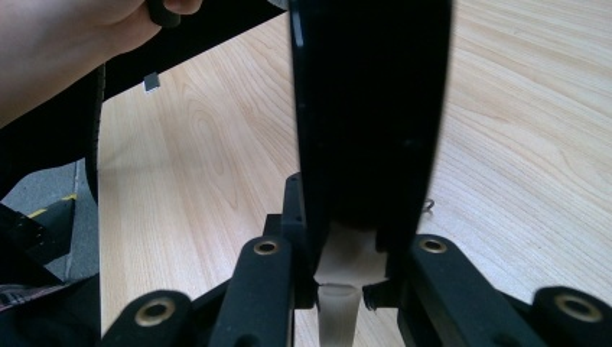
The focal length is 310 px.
Question: At what distance from the camera does point (462,80) appear? Answer in centimetres.
Answer: 30.3 centimetres.

Question: Camera distance of point (524,237)? Answer in centimetres.
Answer: 19.7 centimetres.

Question: How far is point (160,174) from me, looking through this camera? Answer in centimetres.
Answer: 32.5 centimetres.

Question: Estimate the distance between the camera and point (228,51). Answer in centimetres.
Answer: 46.7 centimetres.

Question: Measure how far point (248,285) and point (228,51) are from each other. Answer in centimetres.
Answer: 46.5 centimetres.

